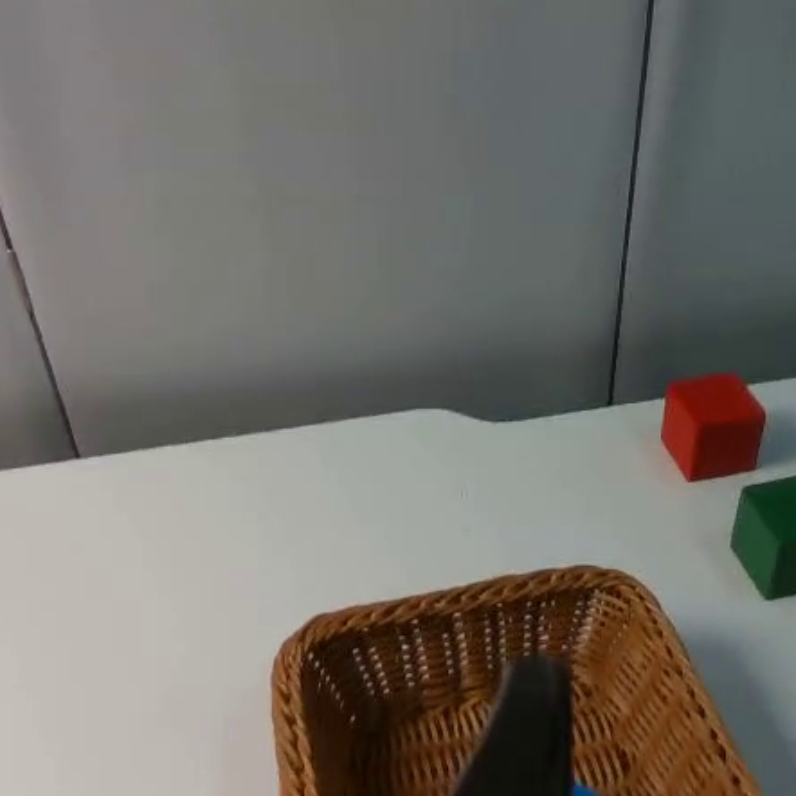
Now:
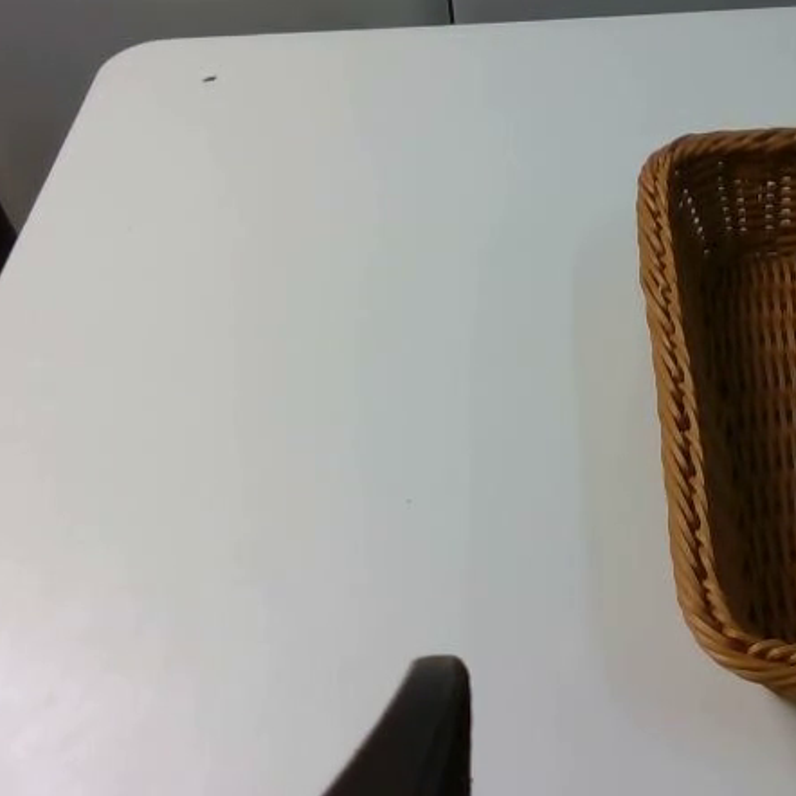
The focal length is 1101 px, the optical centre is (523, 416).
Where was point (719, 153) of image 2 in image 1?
[350, 632]
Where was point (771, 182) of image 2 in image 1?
[406, 645]
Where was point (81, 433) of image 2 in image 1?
out of view
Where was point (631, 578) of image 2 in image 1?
out of view
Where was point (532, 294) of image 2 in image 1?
out of view
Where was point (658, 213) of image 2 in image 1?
[293, 718]
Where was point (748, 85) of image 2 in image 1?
[377, 502]
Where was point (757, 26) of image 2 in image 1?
[380, 433]
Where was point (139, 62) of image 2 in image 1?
out of view
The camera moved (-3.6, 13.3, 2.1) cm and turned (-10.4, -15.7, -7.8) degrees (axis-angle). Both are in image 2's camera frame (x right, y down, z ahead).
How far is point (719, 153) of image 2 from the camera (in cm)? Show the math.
Same point in image 1: (350, 632)
Lens distortion: small
With the camera's turn undone = (350, 632) rotated by (10.4, 15.7, 7.8) degrees = (640, 424)
Disparity in y = 424 - 153 = 271 px
Pixels from centre = 424 - 416 = 8 px
Depth = (focal length * move down - pixels from centre * move ahead) / disparity = (1101 * 13.3 - 8 * 2.1) / 271 = (14643.3 - 16.8) / 271 = 14626.5 / 271 = 54.0 cm
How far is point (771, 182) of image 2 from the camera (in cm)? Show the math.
Same point in image 1: (406, 645)
Lens distortion: small
With the camera's turn undone = (406, 645) rotated by (10.4, 15.7, 7.8) degrees = (693, 445)
Disparity in y = 445 - 182 = 263 px
Pixels from centre = 445 - 416 = 29 px
Depth = (focal length * move down - pixels from centre * move ahead) / disparity = (1101 * 13.3 - 29 * 2.1) / 263 = (14643.3 - 60.9) / 263 = 14582.4 / 263 = 55.4 cm
